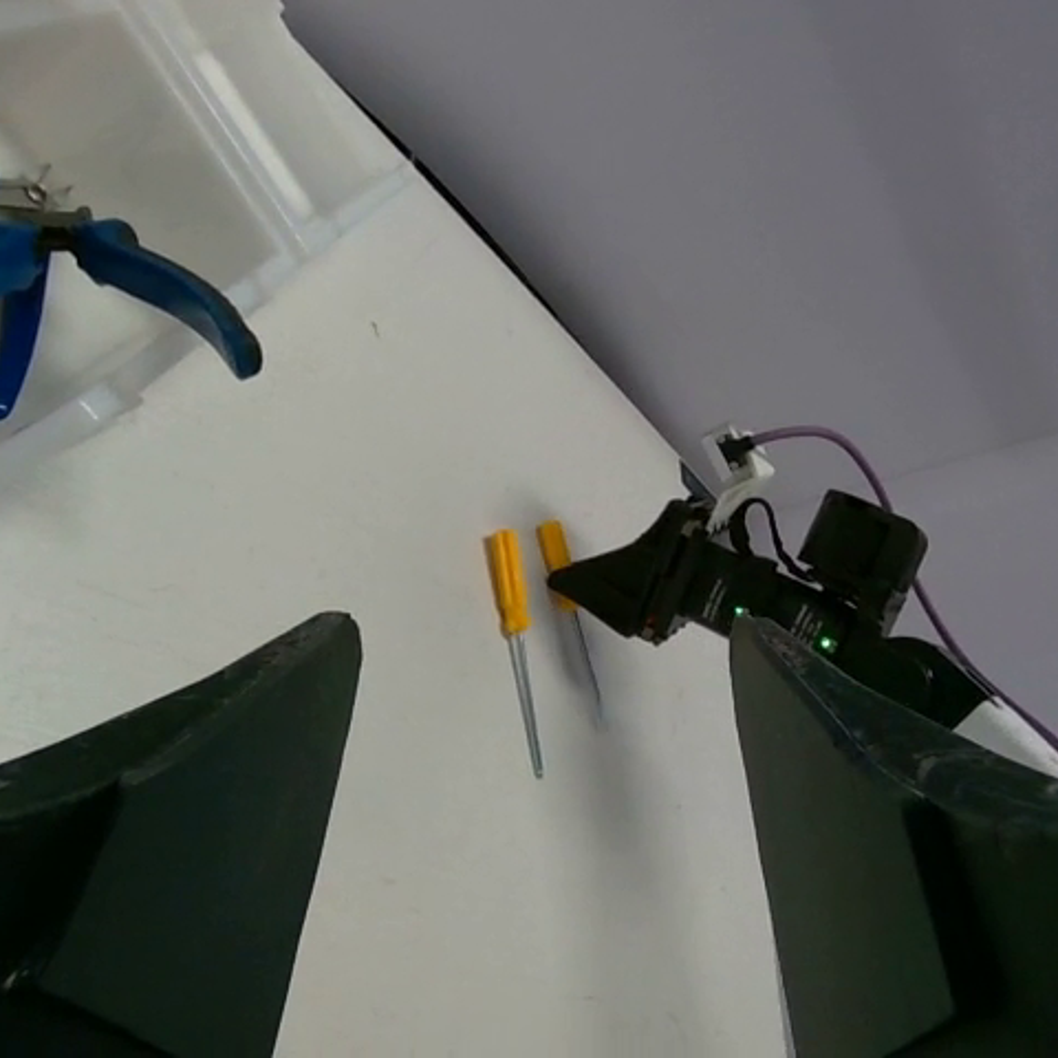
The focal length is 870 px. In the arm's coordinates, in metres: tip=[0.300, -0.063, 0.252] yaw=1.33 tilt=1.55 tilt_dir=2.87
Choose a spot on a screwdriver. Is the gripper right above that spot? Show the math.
Screwdriver: at (503, 549)
Spot straight below the gripper: left of the image
Error right in the image ≈ 0.267 m
Error up in the image ≈ 0.264 m
Image right, in the arm's axes = (cos(yaw), sin(yaw)) = (cos(1.33), sin(1.33)) = (0.238, 0.971)
Image up, in the arm's axes = (-sin(yaw), cos(yaw)) = (-0.971, 0.238)
Move = error right × image right + error up × image up = 0.267 × (0.238, 0.971) + 0.264 × (-0.971, 0.238) = (-0.193, 0.322) m
Target = tip + move = (0.300, -0.063) + (-0.193, 0.322) = (0.107, 0.259) m
Distance to move = √((-0.193)² + 0.322²) = 0.375 m
Lined up (within 0.02 m)? 0.375 ≥ 0.02, so no
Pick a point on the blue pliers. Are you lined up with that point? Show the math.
Blue pliers: at (3, 263)
Spot straight below the gripper: left of the image
Error right in the image ≈ -0.057 m (measured in the arm's xy plane; from this camera angle, the point appears right of the landing spot)
Error up in the image ≈ 0.176 m
Image right, in the arm's axes = (cos(yaw), sin(yaw)) = (cos(1.33), sin(1.33)) = (0.238, 0.971)
Image up, in the arm's axes = (-sin(yaw), cos(yaw)) = (-0.971, 0.238)
Move = error right × image right + error up × image up = -0.057 × (0.238, 0.971) + 0.176 × (-0.971, 0.238) = (-0.184, -0.013) m
Target = tip + move = (0.300, -0.063) + (-0.184, -0.013) = (0.116, -0.076) m
Distance to move = √((-0.184)² + (-0.013)²) = 0.184 m
Lined up (within 0.02 m)? 0.184 ≥ 0.02, so no
